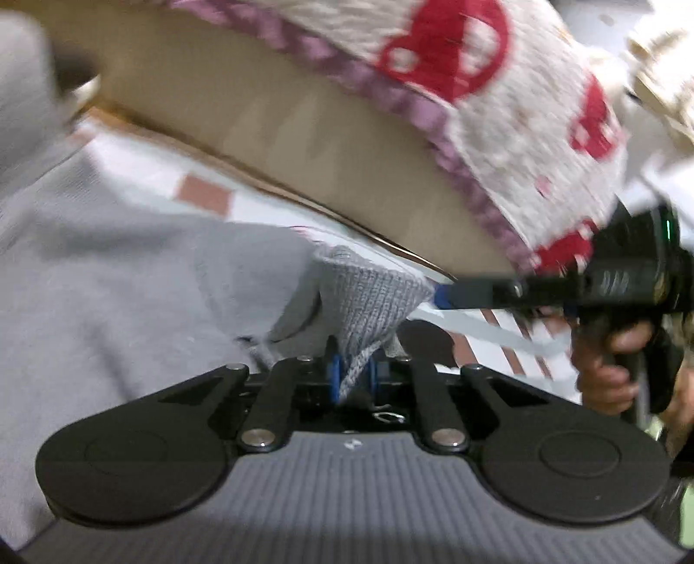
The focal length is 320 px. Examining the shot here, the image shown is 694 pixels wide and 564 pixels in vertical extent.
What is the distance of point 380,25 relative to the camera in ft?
1.109

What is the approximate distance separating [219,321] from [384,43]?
39.9 cm

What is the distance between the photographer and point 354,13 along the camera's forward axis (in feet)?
1.050

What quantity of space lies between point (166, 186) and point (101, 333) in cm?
21.2

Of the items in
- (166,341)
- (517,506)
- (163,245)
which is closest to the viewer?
(517,506)

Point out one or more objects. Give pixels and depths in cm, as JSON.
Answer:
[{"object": "grey sweater", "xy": [130, 282], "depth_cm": 21.2}]

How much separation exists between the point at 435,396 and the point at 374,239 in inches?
19.70

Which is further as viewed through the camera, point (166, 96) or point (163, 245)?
point (166, 96)

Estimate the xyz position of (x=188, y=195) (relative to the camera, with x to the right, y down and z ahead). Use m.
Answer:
(-0.191, -0.092, 0.336)

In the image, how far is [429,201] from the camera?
553 mm

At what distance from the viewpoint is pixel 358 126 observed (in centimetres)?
44.1

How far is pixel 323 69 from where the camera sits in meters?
0.366

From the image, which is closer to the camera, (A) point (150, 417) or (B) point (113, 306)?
(A) point (150, 417)

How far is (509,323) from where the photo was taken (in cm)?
72.8

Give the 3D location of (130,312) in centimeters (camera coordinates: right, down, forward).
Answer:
(-16.3, 2.9, 19.7)

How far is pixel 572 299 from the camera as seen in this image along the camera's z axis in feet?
0.485

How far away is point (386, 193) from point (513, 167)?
25.0 centimetres

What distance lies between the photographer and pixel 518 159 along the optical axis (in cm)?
51.2
